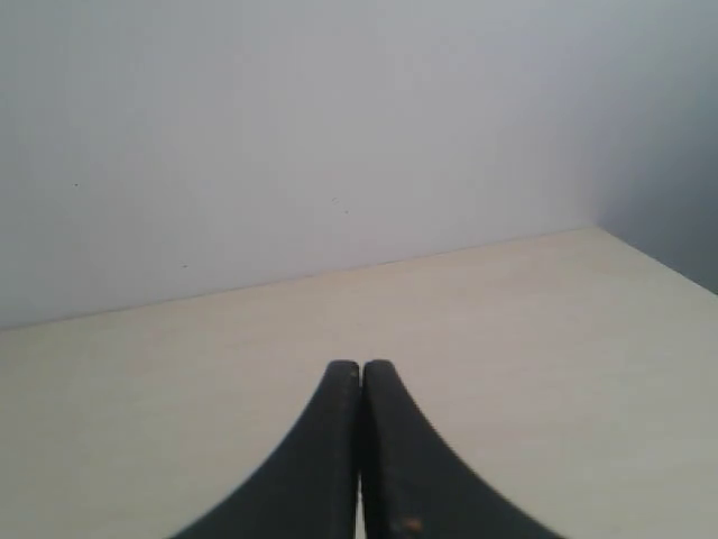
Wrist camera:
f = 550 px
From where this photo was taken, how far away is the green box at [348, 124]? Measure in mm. I can't spot any green box.
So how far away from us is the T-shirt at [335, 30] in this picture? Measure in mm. I can't spot any T-shirt.
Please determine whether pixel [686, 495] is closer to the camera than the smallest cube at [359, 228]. I can't see the smallest cube here.
